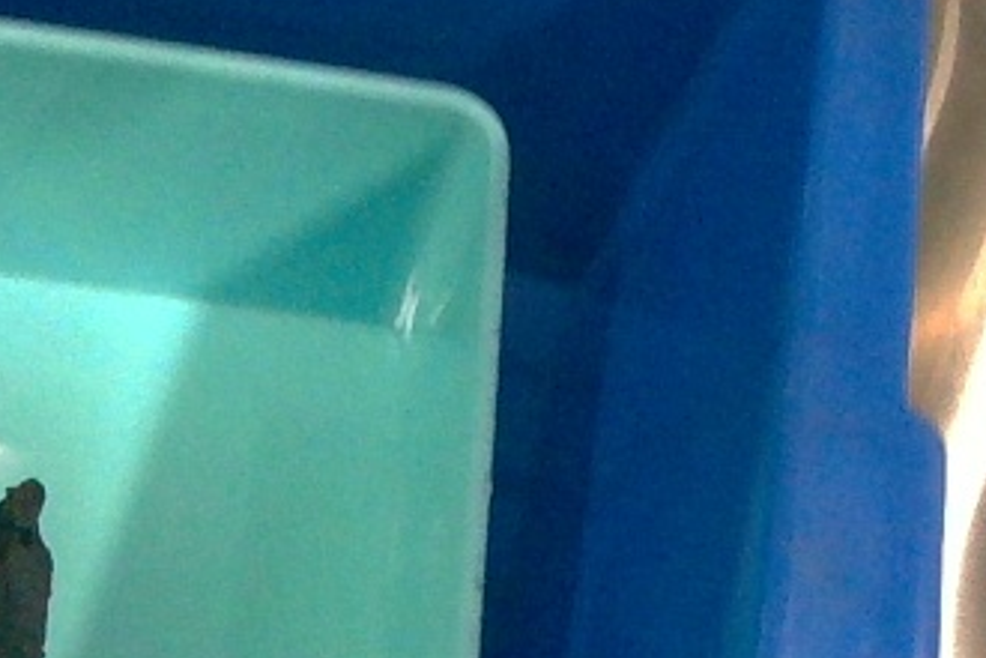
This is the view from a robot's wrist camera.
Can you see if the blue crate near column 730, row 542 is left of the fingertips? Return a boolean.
False

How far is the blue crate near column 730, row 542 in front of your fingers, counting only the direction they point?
Around 4.5 cm.

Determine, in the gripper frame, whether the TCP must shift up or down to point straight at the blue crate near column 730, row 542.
Down.

